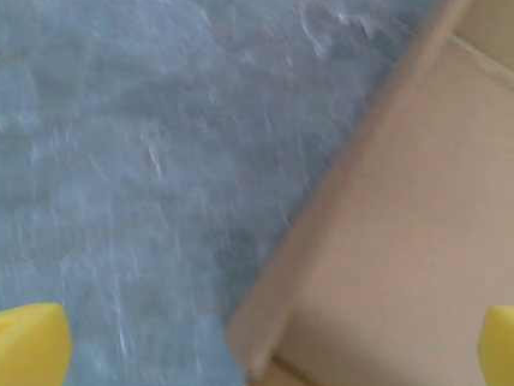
Measured left/right from the fingertips, the paper box seen at (465, 260) sits 3.1 inches right.
Along the gripper's pointing direction, the paper box seen at (465, 260) lies ahead of the fingertips by 3.4 inches.
